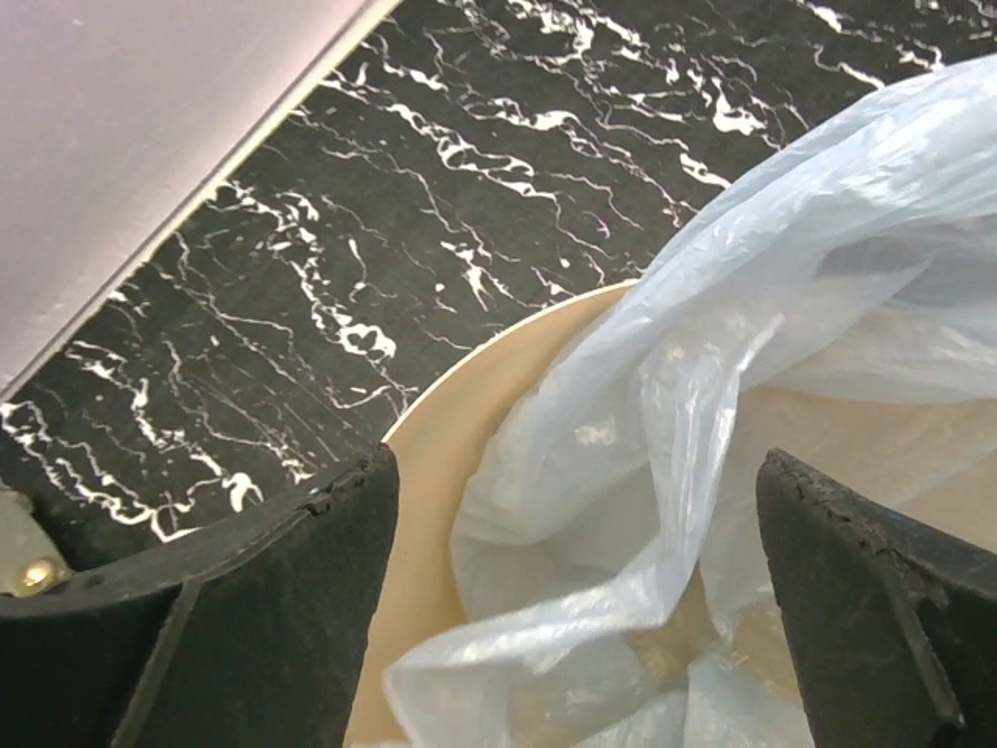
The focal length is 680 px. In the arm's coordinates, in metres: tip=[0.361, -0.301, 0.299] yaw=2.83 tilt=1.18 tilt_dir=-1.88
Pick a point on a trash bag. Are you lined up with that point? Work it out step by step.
Trash bag: pixel (876, 323)
Going straight down, the gripper lands at: (581, 504)
Gap right in the image ≈ 0.080 m
Gap up in the image ≈ 0.039 m
Image right, in the arm's axes = (cos(yaw), sin(yaw)) = (cos(2.83), sin(2.83)) = (-0.952, 0.307)
Image up, in the arm's axes = (-sin(yaw), cos(yaw)) = (-0.307, -0.952)
Move = gap right * image right + gap up * image up = 0.080 * (-0.952, 0.307) + 0.039 * (-0.307, -0.952) = (-0.088, -0.013) m
Target = tip + move = (0.361, -0.301) + (-0.088, -0.013) = (0.273, -0.314) m
Length of the move = sqrt((-0.088)^2 + (-0.013)^2) = 0.089 m
Lined up (within 0.02 m)? 0.089 >= 0.02, so no
